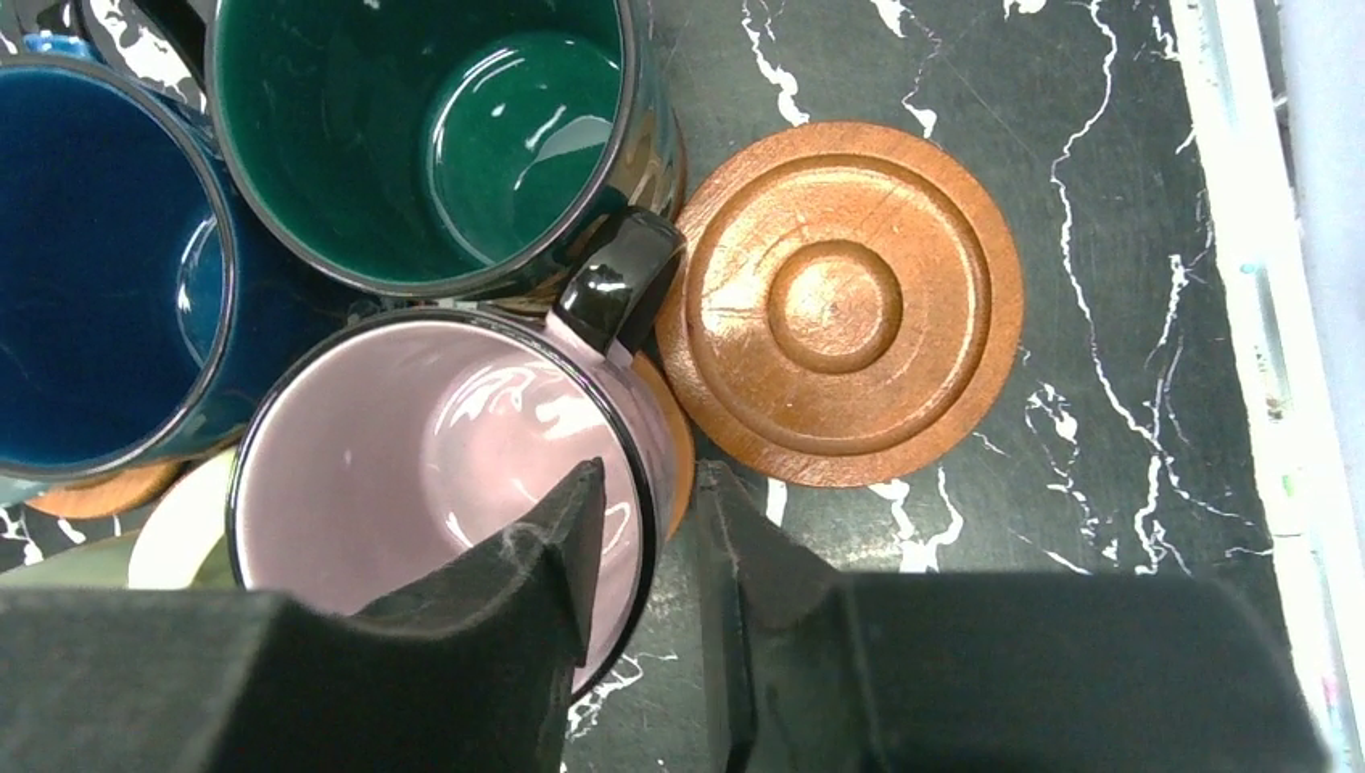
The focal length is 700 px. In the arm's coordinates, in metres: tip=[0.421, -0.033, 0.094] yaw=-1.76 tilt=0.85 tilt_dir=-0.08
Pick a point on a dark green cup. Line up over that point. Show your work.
Dark green cup: pixel (443, 129)
Going straight down, the gripper lands at: (679, 445)
Gap right in the image ≈ -0.070 m
Gap up in the image ≈ 0.095 m
Image right, in the arm's axes = (cos(yaw), sin(yaw)) = (cos(-1.76), sin(-1.76)) = (-0.188, -0.982)
Image up, in the arm's axes = (-sin(yaw), cos(yaw)) = (0.982, -0.188)
Move = gap right * image right + gap up * image up = -0.070 * (-0.188, -0.982) + 0.095 * (0.982, -0.188) = (0.106, 0.051) m
Target = tip + move = (0.421, -0.033) + (0.106, 0.051) = (0.527, 0.018) m
Length of the move = sqrt(0.106^2 + 0.051^2) = 0.118 m
Lined up before moving (within 0.02 m)? 0.118 >= 0.02, so no
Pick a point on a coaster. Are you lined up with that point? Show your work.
Coaster: pixel (841, 321)
Going straight down, the gripper lands at: (679, 445)
Gap right in the image ≈ 0.049 m
Gap up in the image ≈ 0.038 m
Image right, in the arm's axes = (cos(yaw), sin(yaw)) = (cos(-1.76), sin(-1.76)) = (-0.188, -0.982)
Image up, in the arm's axes = (-sin(yaw), cos(yaw)) = (0.982, -0.188)
Move = gap right * image right + gap up * image up = 0.049 * (-0.188, -0.982) + 0.038 * (0.982, -0.188) = (0.028, -0.055) m
Target = tip + move = (0.421, -0.033) + (0.028, -0.055) = (0.449, -0.088) m
Length of the move = sqrt(0.028^2 + (-0.055)^2) = 0.062 m
Lined up (within 0.02 m)? 0.062 >= 0.02, so no
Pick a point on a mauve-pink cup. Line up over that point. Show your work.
Mauve-pink cup: pixel (443, 409)
Going straight down, the gripper lands at: (679, 445)
Gap right in the image ≈ -0.052 m
Gap up in the image ≈ 0.013 m
Image right, in the arm's axes = (cos(yaw), sin(yaw)) = (cos(-1.76), sin(-1.76)) = (-0.188, -0.982)
Image up, in the arm's axes = (-sin(yaw), cos(yaw)) = (0.982, -0.188)
Move = gap right * image right + gap up * image up = -0.052 * (-0.188, -0.982) + 0.013 * (0.982, -0.188) = (0.023, 0.049) m
Target = tip + move = (0.421, -0.033) + (0.023, 0.049) = (0.444, 0.016) m
Length of the move = sqrt(0.023^2 + 0.049^2) = 0.054 m
Lined up before moving (within 0.02 m)? 0.054 >= 0.02, so no
